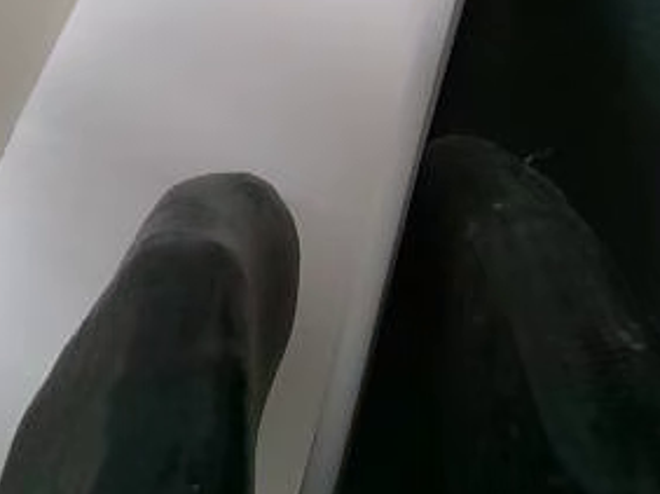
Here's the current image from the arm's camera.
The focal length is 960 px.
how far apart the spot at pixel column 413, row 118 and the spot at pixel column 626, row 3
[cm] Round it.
Straight line: 6 cm.

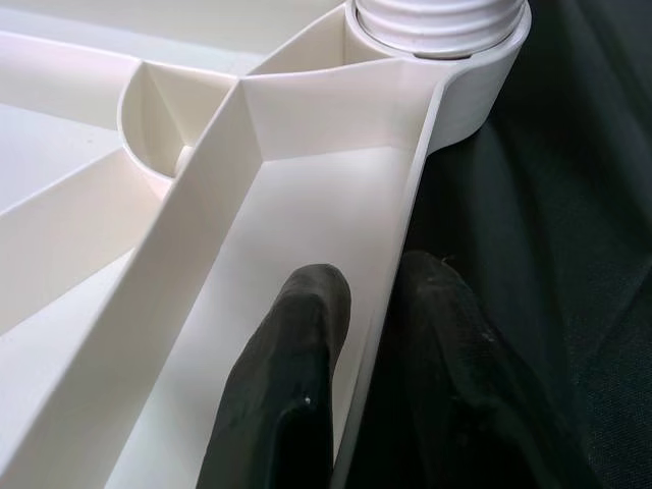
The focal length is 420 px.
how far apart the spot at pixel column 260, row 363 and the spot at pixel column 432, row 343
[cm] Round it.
Straight line: 3 cm.

